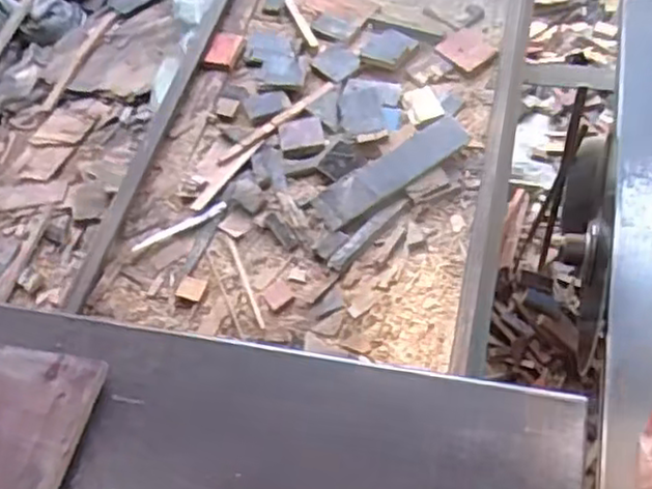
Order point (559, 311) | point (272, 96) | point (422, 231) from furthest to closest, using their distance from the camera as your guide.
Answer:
point (559, 311), point (272, 96), point (422, 231)

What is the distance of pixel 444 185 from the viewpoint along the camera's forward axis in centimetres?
94.1

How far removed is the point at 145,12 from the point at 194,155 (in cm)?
135.9

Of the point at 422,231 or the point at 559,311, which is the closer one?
the point at 422,231

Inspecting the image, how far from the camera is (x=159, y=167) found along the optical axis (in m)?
1.034

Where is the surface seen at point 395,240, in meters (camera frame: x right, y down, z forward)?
(0.086, -0.005, 0.908)

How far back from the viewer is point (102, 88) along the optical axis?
6.875ft

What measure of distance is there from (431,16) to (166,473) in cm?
79.2

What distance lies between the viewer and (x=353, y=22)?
1.166m

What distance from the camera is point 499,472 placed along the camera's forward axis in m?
0.679

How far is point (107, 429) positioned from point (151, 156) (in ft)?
1.353

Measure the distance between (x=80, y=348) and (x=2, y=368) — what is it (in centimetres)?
7.9

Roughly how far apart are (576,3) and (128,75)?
4.185 ft

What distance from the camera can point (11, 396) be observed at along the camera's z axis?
78.2 cm

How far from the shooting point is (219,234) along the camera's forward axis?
3.183 feet

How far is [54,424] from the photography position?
75.5cm

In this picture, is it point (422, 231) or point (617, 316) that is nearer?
point (617, 316)

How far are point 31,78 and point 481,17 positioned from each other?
1487 mm

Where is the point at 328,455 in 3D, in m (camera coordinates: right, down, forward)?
(0.002, 0.202, 0.703)

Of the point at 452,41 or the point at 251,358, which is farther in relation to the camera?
the point at 452,41

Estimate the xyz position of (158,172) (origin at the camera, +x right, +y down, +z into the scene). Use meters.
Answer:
(-0.230, -0.099, 1.028)

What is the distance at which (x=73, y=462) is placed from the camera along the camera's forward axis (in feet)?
2.449

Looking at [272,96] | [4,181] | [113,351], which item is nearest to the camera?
[113,351]
